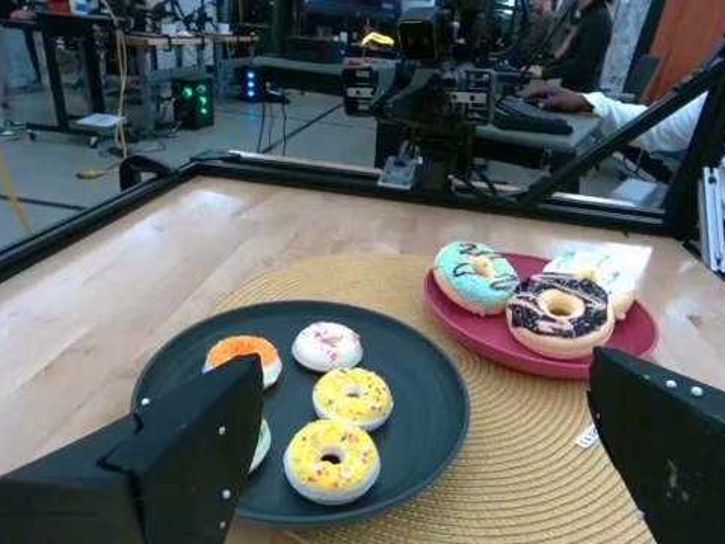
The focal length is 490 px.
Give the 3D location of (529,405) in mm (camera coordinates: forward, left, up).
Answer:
(335, -116, -93)

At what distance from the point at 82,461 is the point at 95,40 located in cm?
467.4

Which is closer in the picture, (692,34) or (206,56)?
(692,34)

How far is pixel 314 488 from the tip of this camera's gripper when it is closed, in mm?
161

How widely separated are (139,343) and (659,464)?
35.9 centimetres

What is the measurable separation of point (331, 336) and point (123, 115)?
4347 mm

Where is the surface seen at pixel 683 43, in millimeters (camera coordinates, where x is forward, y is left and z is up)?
(3319, -2235, 1594)

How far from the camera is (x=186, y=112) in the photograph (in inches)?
180.63

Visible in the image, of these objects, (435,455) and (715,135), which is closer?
(435,455)

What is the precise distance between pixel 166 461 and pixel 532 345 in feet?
1.139

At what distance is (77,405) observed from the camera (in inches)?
11.95

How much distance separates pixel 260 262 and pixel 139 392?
9.70 inches

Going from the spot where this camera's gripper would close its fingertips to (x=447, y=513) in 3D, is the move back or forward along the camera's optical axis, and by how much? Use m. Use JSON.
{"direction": "forward", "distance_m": 0.142}

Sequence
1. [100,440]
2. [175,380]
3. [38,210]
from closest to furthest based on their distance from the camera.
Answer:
[100,440] < [175,380] < [38,210]

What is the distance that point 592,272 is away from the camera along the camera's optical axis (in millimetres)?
444

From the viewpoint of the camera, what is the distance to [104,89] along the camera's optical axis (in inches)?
160.62

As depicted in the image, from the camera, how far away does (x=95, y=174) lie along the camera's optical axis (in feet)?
10.896

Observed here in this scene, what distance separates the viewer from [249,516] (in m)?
0.221

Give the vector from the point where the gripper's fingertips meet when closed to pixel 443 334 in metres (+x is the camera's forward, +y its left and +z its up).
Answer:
(0.302, -0.055, -0.033)

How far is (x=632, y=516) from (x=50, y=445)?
0.322 meters

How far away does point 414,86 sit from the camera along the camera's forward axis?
525 mm

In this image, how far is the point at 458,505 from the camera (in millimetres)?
257

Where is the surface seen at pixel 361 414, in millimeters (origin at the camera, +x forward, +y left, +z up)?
(288, 0, -84)

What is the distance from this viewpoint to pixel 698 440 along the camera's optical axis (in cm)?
7.1

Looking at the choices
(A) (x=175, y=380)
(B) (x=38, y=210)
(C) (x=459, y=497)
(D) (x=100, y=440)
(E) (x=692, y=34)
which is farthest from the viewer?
(E) (x=692, y=34)

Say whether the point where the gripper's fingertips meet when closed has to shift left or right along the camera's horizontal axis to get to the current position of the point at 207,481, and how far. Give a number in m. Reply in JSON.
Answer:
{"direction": "left", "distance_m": 0.038}

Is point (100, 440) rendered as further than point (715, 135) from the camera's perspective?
No
